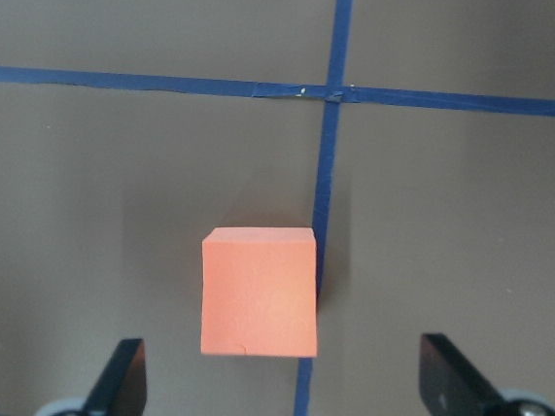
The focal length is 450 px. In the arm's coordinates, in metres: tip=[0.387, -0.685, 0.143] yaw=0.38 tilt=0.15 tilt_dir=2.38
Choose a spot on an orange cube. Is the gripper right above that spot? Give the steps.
Orange cube: pixel (258, 269)
Going straight down, the gripper lands at: (279, 302)
Offset right in the picture ≈ -0.010 m
Offset up in the picture ≈ 0.017 m
Picture right, in the arm's axes = (cos(yaw), sin(yaw)) = (cos(0.38), sin(0.38)) = (0.929, 0.371)
Picture up, in the arm's axes = (-sin(yaw), cos(yaw)) = (-0.371, 0.929)
Move = offset right × picture right + offset up × picture up = -0.010 × (0.929, 0.371) + 0.017 × (-0.371, 0.929) = (-0.016, 0.012) m
Goal = tip + move = (0.387, -0.685) + (-0.016, 0.012) = (0.371, -0.673) m
Distance to move = √((-0.016)² + 0.012²) = 0.02000 m
Lined up (within 0.02 m)? 0.02000 ≥ 0.02, so no
